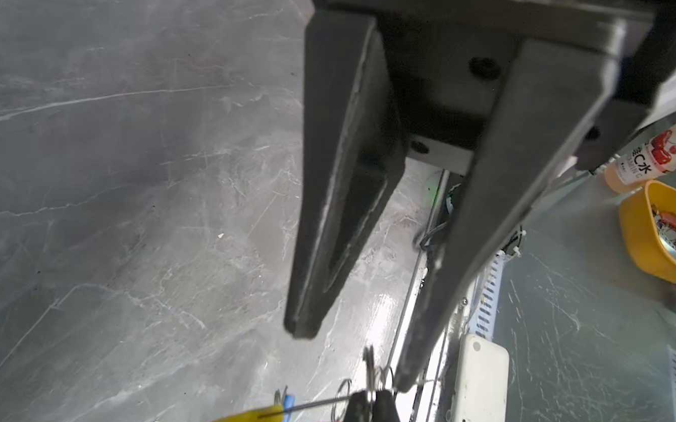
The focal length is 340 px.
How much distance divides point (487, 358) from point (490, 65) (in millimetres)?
390

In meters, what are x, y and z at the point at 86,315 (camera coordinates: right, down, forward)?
(-0.225, 0.089, 0.333)

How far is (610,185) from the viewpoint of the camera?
613 millimetres

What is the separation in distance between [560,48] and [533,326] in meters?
0.482

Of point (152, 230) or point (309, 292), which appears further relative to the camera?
point (152, 230)

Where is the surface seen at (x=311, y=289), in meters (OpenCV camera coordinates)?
(-0.007, 0.020, 0.092)

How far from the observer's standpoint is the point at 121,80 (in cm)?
43.4

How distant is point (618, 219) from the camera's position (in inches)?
23.28

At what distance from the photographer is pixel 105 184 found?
38.2cm

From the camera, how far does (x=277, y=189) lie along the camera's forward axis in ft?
1.423

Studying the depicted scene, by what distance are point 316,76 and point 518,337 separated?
47.0cm

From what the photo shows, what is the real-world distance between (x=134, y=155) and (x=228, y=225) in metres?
0.124

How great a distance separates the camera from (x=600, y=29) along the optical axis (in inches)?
2.76

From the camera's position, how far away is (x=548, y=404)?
41.1 cm

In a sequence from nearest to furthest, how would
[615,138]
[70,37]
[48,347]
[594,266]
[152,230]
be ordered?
1. [615,138]
2. [48,347]
3. [152,230]
4. [70,37]
5. [594,266]

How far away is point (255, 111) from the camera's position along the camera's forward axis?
46.9cm

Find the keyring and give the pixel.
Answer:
(285, 412)

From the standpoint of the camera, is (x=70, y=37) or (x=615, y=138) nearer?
(x=615, y=138)
